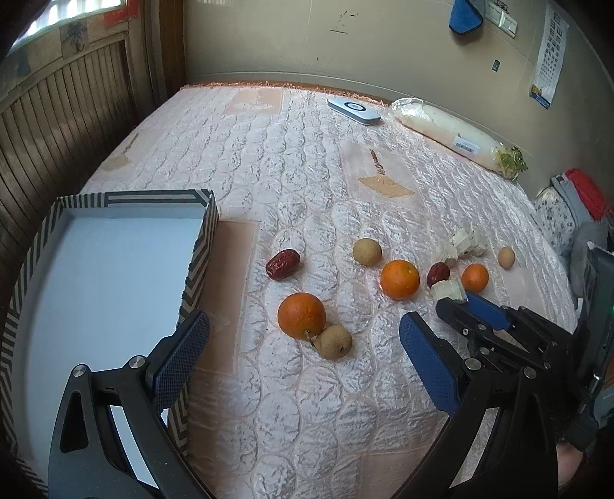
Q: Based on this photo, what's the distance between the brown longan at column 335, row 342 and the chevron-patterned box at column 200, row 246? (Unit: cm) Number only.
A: 11.6
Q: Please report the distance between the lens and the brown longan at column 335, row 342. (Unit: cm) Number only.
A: 14.5
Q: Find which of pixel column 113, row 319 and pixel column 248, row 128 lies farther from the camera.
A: pixel column 248, row 128
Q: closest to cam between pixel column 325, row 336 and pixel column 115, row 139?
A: pixel column 325, row 336
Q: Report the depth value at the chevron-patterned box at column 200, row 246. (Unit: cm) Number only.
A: 16.1
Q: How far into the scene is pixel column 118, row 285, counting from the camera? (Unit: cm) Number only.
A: 16.1
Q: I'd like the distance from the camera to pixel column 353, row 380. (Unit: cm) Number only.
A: 14.9
